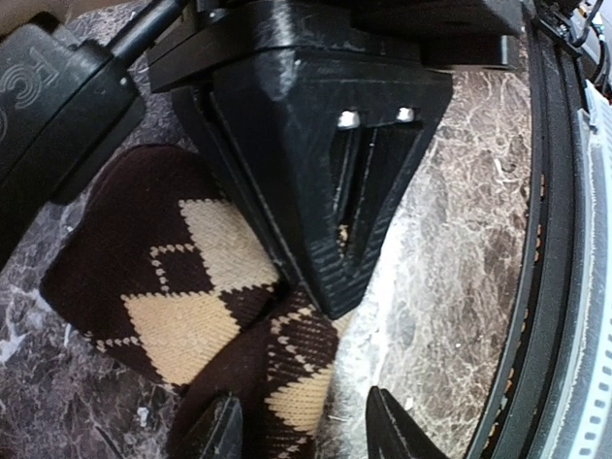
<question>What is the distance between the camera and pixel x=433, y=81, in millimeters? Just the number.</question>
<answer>78</answer>
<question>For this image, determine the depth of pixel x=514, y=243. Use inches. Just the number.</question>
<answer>6.0</answer>
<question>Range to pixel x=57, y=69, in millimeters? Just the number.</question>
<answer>32</answer>
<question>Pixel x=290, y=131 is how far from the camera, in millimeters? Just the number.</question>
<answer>56</answer>
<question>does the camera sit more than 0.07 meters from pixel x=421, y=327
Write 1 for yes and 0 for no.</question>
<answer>1</answer>
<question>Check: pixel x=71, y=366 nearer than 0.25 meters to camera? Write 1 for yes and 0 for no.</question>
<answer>1</answer>
